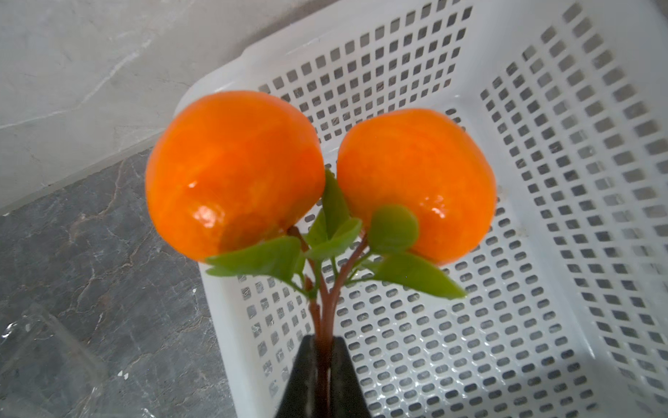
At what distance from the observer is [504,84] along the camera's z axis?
0.20 meters

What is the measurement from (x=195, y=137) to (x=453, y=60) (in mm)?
200

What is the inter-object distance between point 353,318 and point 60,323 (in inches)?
12.46

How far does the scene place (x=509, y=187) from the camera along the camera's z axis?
0.715 ft

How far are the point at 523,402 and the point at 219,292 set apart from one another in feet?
0.82

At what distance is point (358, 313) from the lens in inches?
8.68

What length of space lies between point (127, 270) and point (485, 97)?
38.4cm

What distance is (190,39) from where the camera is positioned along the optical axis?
0.18 m

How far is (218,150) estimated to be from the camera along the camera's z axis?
80 millimetres

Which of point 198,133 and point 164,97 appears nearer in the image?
point 198,133

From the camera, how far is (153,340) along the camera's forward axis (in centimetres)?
24.0

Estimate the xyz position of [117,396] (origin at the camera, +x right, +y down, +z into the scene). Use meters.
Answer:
(-0.219, 0.177, 0.237)

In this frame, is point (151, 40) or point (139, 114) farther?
point (139, 114)

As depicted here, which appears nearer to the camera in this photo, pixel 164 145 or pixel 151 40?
pixel 164 145

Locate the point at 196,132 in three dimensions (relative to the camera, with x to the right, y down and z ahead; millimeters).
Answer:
(-47, -24, 81)

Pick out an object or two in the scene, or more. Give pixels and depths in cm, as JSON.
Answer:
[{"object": "white perforated basket", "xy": [222, 310], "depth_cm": 13.0}]

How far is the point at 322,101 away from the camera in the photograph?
7.33 inches

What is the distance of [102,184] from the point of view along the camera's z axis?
0.27 m
